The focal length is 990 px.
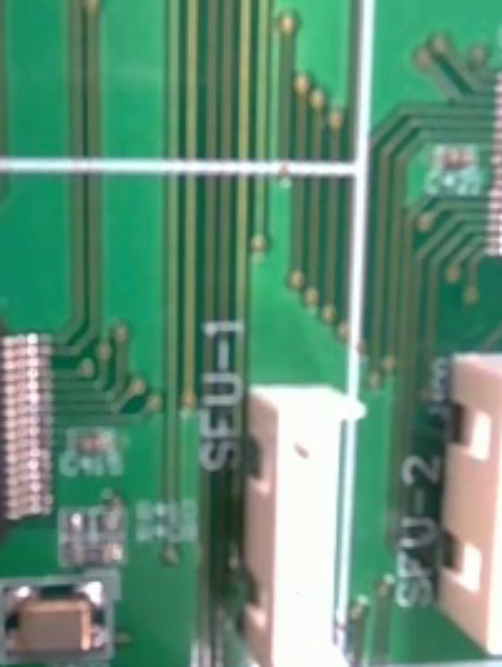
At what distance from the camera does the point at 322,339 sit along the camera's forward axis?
0.045 metres

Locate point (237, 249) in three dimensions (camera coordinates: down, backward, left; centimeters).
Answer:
(-0.4, -4.3, 0.1)

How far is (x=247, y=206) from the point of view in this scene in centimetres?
4.3

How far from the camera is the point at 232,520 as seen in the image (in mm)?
45

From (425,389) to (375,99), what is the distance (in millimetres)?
13

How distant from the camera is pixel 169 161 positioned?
42 mm

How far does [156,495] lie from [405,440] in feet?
0.038

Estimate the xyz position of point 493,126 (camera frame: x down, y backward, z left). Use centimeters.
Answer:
(-0.9, -4.5, -1.0)

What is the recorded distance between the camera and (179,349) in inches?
1.70

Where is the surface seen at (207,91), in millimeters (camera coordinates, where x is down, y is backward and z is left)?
(-10, -42, 2)

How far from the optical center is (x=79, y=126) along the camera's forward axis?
0.041 meters

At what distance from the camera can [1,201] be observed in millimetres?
41

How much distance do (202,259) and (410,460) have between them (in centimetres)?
1.4

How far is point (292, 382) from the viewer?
0.146 feet

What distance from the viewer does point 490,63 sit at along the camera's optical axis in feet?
0.148

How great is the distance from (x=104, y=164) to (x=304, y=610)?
0.81 inches
